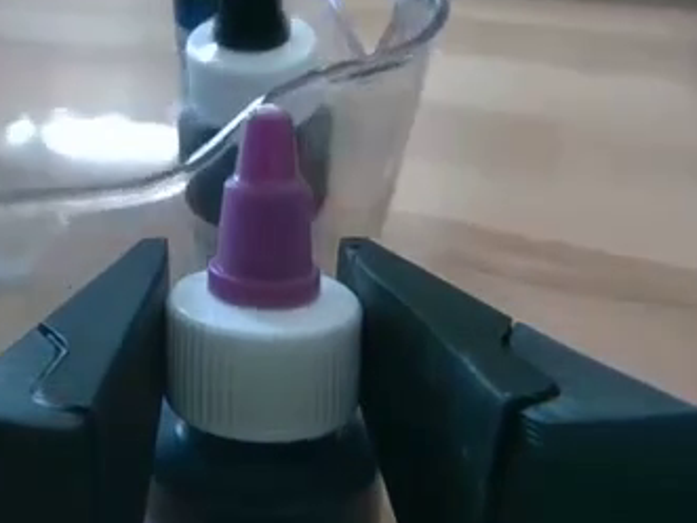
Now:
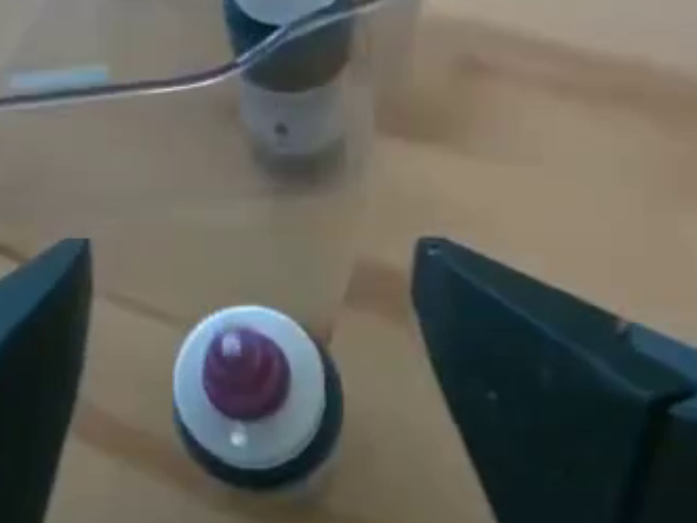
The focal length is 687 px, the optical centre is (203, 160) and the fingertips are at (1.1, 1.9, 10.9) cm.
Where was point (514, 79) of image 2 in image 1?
[504, 272]
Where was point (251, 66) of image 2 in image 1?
[207, 172]
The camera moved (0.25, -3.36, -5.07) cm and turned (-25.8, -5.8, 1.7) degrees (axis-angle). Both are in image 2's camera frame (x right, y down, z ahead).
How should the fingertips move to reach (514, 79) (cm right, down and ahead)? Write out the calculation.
Match in image 1: (504, 272)
Lens distortion: small
With the camera's turn undone = (504, 272) rotated by (25.8, 5.8, -1.7) degrees = (602, -58)
Shift in y = -58 − 79 = -137 px
Pixels from centre = -58 − 160 = -218 px
Depth = (focal length × move down − pixels from centre × move ahead) / shift = (687 × (-3.36) − (-218) × (-5.07)) / (-137) = (-2308.32 − 1105.26) / (-137) = -3413.58 / (-137) = 24.9 cm
Right of the camera = (x − centre x) × depth / focal length = (514 − 203) × 24.9 / 687 = 11.3 cm
Down from the camera = (y − centre y) × depth / focal length = (79 − 160) × 24.9 / 687 = -2.9 cm
Offset = (right, down, depth) − fingertips = (11.3, -2.9, 24.9) − (1.1, 1.9, 10.9) = (10.2, -4.8, 14.0) cm
Between the fingers? no
